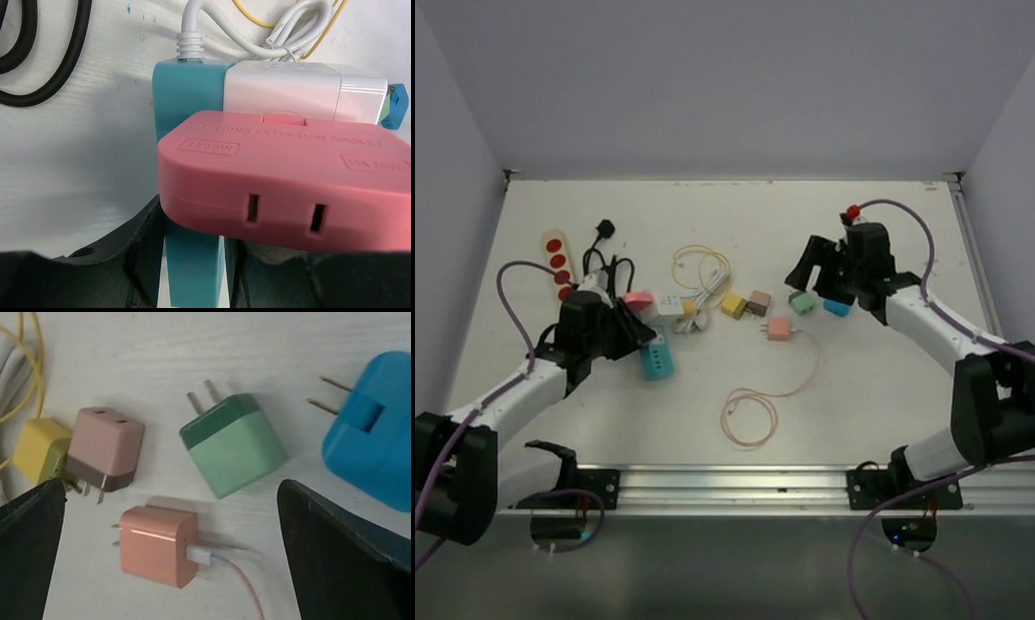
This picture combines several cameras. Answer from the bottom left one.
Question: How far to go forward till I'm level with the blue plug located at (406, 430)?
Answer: Roughly 0.042 m.

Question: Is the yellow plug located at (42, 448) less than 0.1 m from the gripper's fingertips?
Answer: No.

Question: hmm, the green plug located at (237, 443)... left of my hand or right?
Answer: Right.

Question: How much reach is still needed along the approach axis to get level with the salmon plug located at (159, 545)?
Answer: Roughly 0.032 m.

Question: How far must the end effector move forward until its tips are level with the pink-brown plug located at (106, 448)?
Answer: Roughly 0.084 m.

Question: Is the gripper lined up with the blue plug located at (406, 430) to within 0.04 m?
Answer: No.

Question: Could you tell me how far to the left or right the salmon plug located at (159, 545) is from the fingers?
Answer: Left: 0.007 m.

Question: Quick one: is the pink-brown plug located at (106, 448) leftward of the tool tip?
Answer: Yes.

